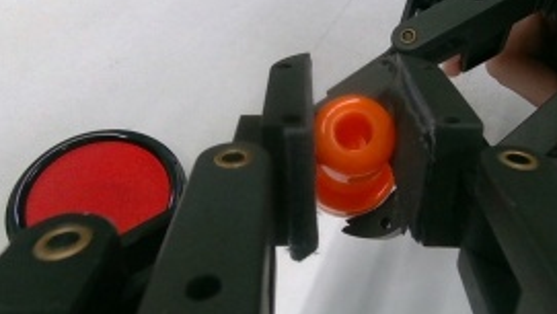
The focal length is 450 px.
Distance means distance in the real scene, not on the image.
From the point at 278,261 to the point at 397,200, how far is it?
0.335 feet

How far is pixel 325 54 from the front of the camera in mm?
266

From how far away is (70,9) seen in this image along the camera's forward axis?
0.270 metres

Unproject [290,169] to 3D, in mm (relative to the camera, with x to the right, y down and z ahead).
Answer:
(3, 2, 84)

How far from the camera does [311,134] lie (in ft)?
0.274

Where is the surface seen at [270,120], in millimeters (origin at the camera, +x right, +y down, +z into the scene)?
(-1, -7, 85)

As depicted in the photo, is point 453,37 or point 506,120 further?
point 506,120

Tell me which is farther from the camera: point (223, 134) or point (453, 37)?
point (223, 134)

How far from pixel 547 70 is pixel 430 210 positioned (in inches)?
4.16

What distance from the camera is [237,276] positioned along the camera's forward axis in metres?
0.055

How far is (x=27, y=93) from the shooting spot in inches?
9.14

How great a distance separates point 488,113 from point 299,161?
8.06 inches

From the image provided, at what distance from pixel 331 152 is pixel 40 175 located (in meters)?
0.144

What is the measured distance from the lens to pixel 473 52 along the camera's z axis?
14.5 cm

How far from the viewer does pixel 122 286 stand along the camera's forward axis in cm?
6.7

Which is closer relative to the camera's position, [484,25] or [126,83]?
[484,25]

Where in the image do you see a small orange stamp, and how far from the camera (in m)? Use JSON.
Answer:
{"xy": [354, 136], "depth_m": 0.103}

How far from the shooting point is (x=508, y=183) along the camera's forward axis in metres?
0.066
